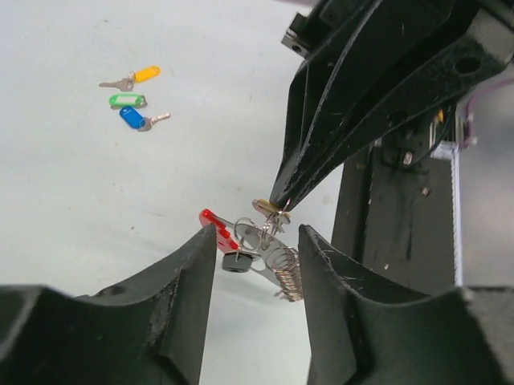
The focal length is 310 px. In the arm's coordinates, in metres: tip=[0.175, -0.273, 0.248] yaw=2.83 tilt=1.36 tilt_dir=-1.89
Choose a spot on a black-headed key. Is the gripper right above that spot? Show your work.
Black-headed key: pixel (235, 261)
Going straight down, the gripper lands at: (247, 306)
Gap right in the picture ≈ -0.011 m
Gap up in the picture ≈ 0.002 m
Picture right, in the arm's axes = (cos(yaw), sin(yaw)) = (cos(2.83), sin(2.83)) = (-0.952, 0.307)
Picture up, in the arm's axes = (-sin(yaw), cos(yaw)) = (-0.307, -0.952)
Move = gap right × picture right + gap up × picture up = -0.011 × (-0.952, 0.307) + 0.002 × (-0.307, -0.952) = (0.010, -0.005) m
Target = tip + move = (0.175, -0.273) + (0.010, -0.005) = (0.185, -0.278) m
Length of the move = √(0.010² + (-0.005)²) = 0.011 m
Lined up (within 0.02 m)? 0.011 < 0.02, so yes
